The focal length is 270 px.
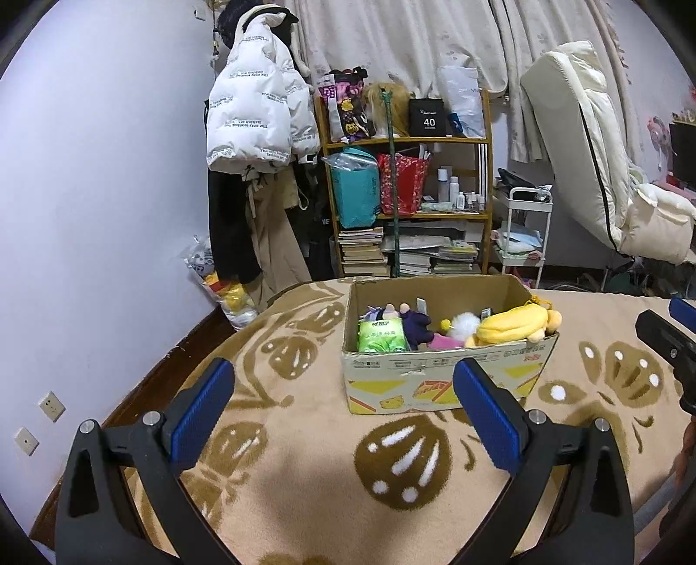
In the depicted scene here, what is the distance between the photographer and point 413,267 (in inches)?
46.71

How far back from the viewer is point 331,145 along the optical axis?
3.251 ft

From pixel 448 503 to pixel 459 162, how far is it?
1339 mm

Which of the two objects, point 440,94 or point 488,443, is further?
point 440,94

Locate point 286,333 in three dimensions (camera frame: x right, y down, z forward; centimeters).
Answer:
(-10.8, 9.2, 48.6)

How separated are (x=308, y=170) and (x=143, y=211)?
0.775 m

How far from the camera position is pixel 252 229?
1046 millimetres

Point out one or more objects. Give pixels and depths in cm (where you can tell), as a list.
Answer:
- purple plush [413,324]: 32.9 cm
- wooden shelf [439,216]: 105.3 cm
- white puffer jacket [252,104]: 66.7 cm
- cream recliner [600,165]
- yellow plush [513,326]: 22.9 cm
- patterned blanket [305,478]: 23.4 cm

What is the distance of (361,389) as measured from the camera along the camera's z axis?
0.274m

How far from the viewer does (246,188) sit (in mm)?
959

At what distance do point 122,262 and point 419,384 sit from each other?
1046mm

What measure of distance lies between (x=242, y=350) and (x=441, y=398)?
36.2 centimetres

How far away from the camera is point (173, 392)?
94.0cm

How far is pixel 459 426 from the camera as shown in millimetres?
269

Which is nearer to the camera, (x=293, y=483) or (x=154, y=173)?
(x=293, y=483)

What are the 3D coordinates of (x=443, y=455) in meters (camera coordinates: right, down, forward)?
(0.111, 0.193, 0.242)

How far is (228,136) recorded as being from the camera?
2.130 ft
